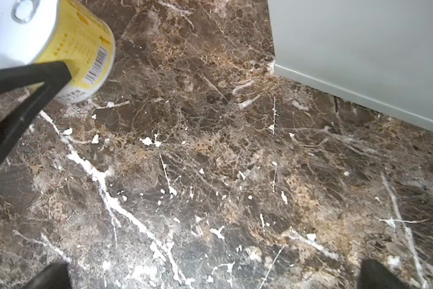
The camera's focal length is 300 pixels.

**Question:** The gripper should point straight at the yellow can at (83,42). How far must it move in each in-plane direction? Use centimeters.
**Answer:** 9.0 centimetres to the left, then 3.0 centimetres up.

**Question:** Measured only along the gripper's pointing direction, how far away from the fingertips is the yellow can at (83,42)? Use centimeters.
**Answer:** Roughly 14.9 centimetres.

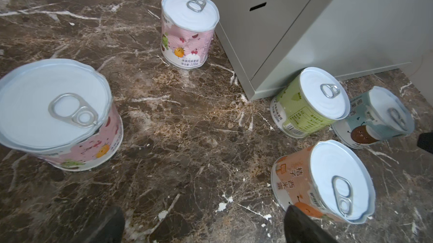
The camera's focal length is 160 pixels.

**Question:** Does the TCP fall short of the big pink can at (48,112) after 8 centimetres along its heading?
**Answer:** No.

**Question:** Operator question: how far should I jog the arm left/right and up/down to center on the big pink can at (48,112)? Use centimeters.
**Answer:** 11.0 centimetres to the left, then 4.2 centimetres up.

